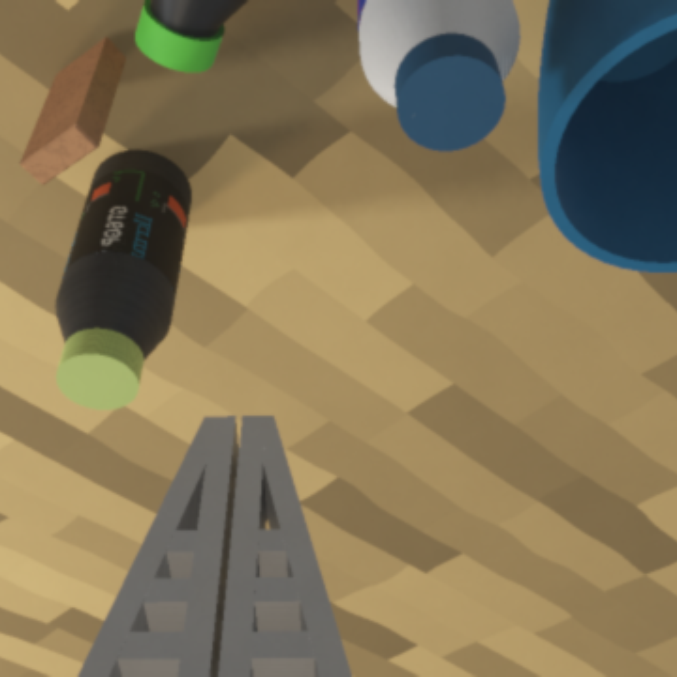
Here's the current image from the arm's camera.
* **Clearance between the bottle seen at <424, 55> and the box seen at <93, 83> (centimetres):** 9.8 centimeters
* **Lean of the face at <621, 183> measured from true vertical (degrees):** 10 degrees
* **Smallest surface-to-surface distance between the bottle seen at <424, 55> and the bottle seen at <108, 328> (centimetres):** 11.3 centimeters
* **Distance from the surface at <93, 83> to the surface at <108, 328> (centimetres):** 9.1 centimeters
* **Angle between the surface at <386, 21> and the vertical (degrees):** 27 degrees
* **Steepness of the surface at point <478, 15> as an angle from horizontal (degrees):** 63 degrees
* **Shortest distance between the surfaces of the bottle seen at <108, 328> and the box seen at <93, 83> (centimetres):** 3.1 centimeters
